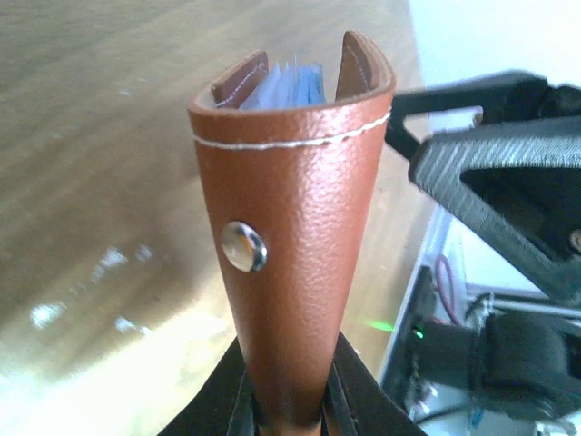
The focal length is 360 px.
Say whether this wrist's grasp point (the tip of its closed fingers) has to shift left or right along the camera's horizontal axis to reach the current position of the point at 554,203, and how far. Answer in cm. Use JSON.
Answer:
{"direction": "right", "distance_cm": 9.7}

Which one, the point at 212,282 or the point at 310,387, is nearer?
the point at 310,387

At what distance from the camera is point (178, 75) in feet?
0.473

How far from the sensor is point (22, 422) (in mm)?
101

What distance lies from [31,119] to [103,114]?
0.022 meters

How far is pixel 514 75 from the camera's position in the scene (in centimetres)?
16.0

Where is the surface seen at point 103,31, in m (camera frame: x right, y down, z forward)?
(-0.063, -0.064, 0.119)

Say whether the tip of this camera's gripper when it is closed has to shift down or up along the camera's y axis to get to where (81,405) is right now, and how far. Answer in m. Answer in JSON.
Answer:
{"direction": "down", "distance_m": 0.025}

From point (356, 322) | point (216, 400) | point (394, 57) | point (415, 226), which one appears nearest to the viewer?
point (216, 400)

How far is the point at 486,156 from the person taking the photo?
0.108 m

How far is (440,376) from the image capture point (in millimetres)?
347

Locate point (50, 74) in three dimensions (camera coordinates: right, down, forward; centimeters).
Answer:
(-7.2, -4.4, 10.6)

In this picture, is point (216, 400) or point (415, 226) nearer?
point (216, 400)

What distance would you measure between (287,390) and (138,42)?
0.129 meters

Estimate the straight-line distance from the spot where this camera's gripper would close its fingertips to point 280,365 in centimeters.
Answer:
3.8

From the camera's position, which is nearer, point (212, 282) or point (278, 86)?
point (278, 86)

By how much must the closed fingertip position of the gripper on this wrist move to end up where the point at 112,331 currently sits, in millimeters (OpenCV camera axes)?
(-62, 4, 27)

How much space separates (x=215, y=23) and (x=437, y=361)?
34.6cm

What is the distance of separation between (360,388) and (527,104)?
6.24 inches

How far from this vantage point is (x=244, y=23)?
17.6 centimetres

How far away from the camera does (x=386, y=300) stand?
0.346 metres

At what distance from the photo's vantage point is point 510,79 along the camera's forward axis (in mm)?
156

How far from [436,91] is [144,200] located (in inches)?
5.05

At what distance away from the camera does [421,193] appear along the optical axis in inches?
17.64

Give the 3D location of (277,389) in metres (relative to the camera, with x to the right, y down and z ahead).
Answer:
(-0.002, 0.030, 0.065)

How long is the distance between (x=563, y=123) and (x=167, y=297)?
0.149 m

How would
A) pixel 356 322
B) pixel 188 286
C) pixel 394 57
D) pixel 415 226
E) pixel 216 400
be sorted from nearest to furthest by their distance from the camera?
pixel 216 400, pixel 188 286, pixel 356 322, pixel 394 57, pixel 415 226
